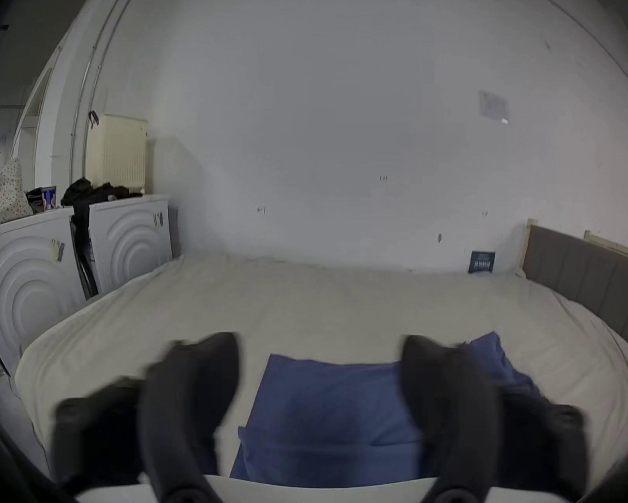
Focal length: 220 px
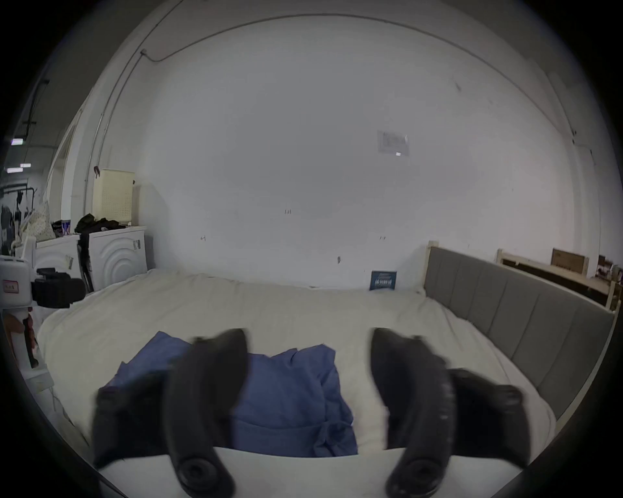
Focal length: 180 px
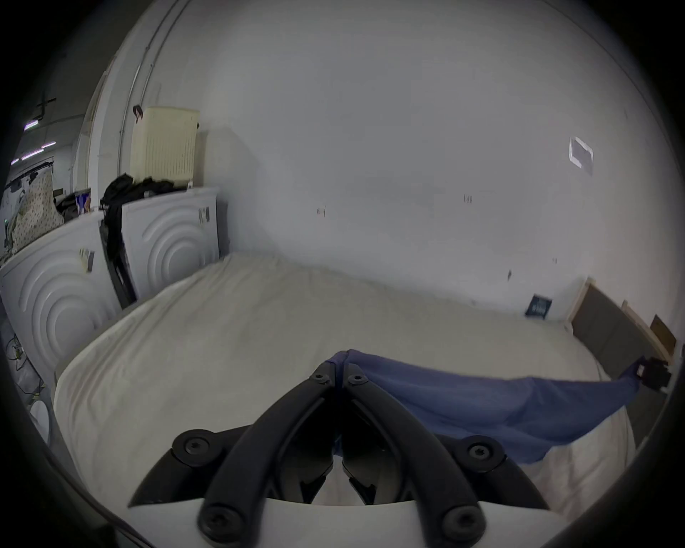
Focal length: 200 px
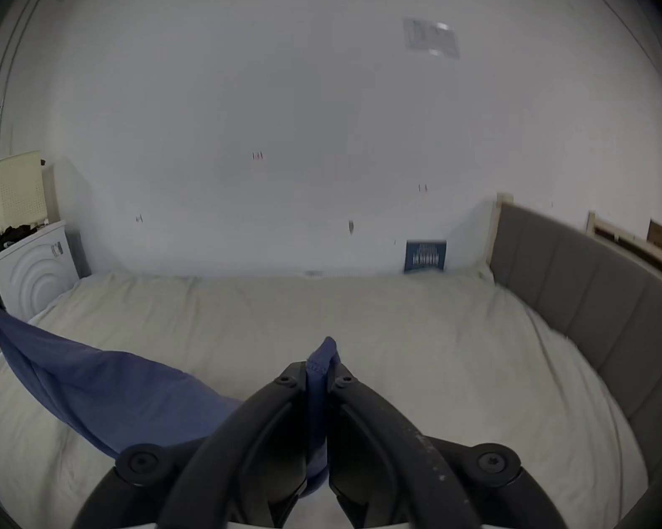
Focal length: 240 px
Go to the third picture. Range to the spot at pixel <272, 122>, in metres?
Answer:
0.71 metres
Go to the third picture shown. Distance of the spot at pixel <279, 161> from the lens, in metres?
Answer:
0.80 metres
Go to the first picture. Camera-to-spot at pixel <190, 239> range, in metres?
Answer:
1.15 metres
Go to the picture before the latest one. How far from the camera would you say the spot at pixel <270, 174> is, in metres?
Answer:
0.82 metres
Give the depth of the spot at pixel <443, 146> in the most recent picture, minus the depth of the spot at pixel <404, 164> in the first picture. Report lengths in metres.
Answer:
-0.20 metres
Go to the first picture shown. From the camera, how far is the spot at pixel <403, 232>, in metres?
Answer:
1.07 metres
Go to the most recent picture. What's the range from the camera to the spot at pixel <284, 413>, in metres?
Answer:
0.07 metres
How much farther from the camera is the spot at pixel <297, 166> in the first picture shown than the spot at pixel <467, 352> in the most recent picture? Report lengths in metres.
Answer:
0.57 metres
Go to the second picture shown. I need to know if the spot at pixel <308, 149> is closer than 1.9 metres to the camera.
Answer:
yes
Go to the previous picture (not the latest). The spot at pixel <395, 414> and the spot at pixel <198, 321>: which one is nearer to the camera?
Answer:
the spot at pixel <395, 414>
